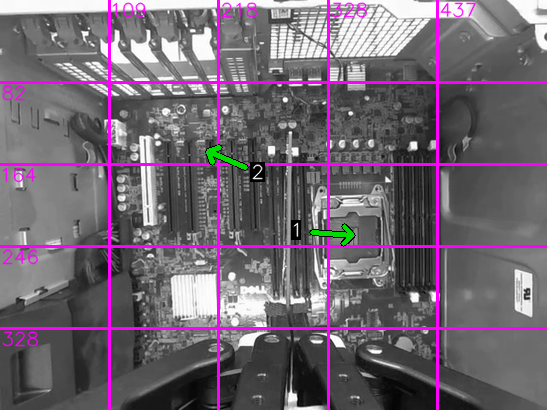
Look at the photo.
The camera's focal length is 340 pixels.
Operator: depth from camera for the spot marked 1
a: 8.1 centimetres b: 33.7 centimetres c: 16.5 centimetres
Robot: b
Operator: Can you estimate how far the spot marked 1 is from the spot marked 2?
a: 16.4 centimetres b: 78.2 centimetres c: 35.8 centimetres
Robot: a
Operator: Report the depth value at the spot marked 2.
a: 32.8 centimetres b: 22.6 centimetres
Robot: a
